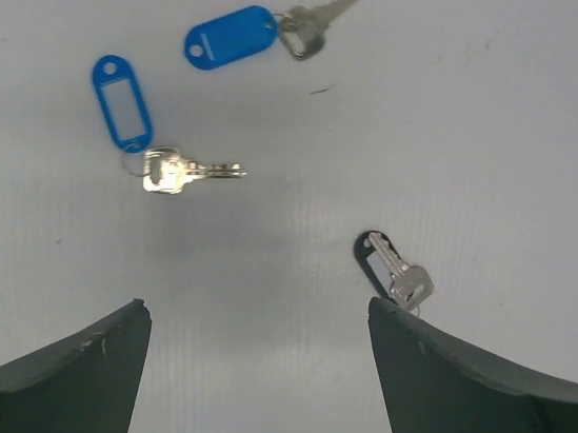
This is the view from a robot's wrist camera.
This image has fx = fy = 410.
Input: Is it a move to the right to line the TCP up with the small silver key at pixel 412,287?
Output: yes
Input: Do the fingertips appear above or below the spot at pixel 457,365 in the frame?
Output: above
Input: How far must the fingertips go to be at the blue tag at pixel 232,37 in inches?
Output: 5.6
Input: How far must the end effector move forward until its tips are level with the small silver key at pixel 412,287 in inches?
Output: 2.3
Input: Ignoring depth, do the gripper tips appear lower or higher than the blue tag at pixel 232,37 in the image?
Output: lower
